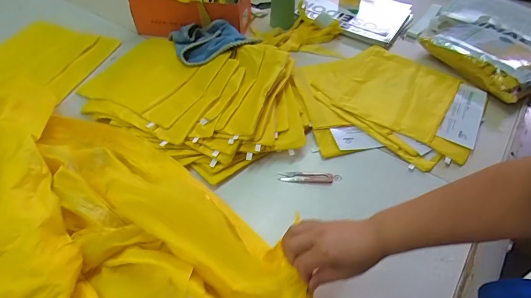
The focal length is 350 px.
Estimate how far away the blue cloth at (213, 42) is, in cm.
88.6
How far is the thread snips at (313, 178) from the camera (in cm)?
65.8
